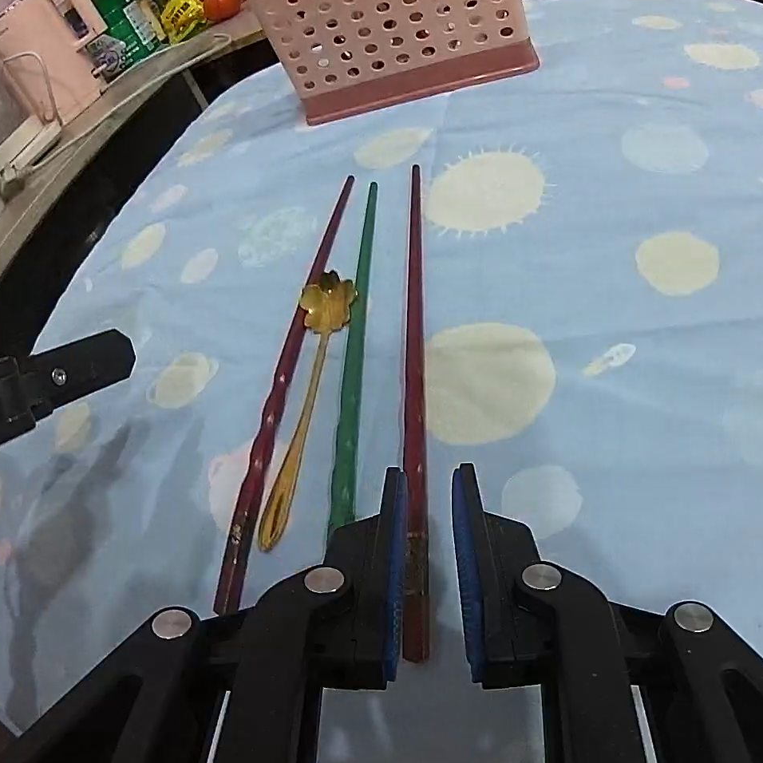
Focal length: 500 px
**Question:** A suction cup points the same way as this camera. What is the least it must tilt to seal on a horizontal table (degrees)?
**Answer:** 39°.

